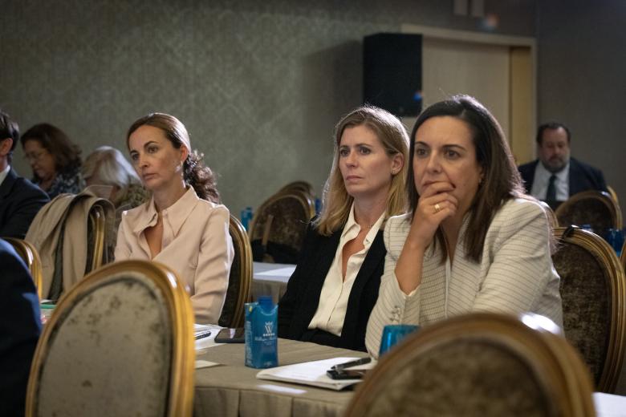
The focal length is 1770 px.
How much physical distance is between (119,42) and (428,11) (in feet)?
14.4

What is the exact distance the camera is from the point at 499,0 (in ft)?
63.7

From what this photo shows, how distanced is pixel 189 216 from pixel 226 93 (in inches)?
396

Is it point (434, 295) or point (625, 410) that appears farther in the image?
point (434, 295)

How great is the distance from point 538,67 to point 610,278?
15.3 m

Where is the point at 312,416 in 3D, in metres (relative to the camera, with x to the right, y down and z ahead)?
(0.00, 0.39, 3.31)

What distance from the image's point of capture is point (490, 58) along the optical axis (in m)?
19.6

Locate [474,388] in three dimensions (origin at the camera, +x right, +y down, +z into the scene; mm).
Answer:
(183, 204, 1999)

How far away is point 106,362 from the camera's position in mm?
3012

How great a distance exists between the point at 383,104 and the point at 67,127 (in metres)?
3.52

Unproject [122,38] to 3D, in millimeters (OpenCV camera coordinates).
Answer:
(-1645, -1465, 15250)

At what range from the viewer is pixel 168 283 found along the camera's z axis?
2979mm

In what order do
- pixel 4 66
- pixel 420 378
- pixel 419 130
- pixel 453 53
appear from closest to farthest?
pixel 420 378 → pixel 419 130 → pixel 4 66 → pixel 453 53

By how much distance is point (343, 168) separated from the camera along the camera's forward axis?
19.0 feet

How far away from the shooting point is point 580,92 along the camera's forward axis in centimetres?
1894

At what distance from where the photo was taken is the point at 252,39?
54.6 ft

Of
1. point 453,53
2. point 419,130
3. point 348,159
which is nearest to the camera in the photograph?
point 419,130

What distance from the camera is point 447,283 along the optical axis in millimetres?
4535

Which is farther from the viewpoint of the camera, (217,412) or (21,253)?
(21,253)

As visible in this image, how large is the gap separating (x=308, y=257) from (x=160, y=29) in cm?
1010

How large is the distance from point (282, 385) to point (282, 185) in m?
13.5

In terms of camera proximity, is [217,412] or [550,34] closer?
[217,412]

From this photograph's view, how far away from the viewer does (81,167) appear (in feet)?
41.7
